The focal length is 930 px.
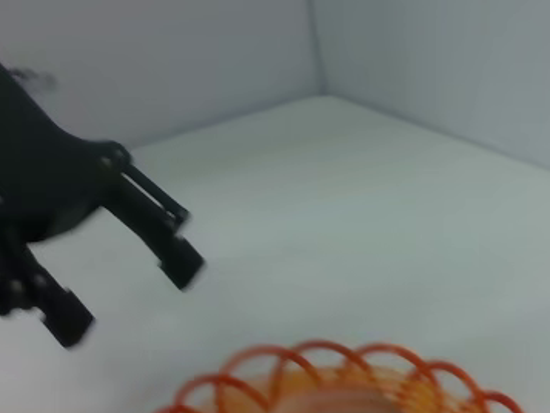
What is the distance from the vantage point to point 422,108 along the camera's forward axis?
812mm

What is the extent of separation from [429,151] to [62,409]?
39.1cm

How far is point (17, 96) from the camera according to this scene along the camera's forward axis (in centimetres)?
40.3

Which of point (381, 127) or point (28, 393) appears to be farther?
point (381, 127)

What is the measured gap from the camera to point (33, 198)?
38.2 centimetres

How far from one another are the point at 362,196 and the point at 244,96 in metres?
0.285

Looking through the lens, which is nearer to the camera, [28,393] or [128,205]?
[128,205]

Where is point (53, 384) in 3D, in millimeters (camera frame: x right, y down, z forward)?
(-123, 99, 528)

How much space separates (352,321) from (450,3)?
309 mm

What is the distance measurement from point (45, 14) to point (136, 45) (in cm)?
8.6

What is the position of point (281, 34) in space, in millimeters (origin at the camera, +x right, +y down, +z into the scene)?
(6, -174, 945)

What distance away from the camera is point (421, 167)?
0.740 meters

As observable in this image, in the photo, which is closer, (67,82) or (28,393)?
(28,393)

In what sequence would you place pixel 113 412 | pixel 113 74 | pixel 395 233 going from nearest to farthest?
pixel 113 412, pixel 395 233, pixel 113 74

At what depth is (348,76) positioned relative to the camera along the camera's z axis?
91.6cm

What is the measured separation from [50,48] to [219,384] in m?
0.537

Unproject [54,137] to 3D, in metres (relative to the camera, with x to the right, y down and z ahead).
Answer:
(-0.093, -0.029, 0.401)

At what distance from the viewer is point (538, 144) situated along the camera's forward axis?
0.683 m

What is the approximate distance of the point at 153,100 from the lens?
2.996ft

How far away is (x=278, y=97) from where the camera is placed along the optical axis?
96.5cm

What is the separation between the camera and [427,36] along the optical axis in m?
0.767

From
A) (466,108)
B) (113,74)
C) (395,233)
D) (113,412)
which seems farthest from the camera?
(113,74)

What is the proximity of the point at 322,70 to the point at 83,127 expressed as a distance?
248mm
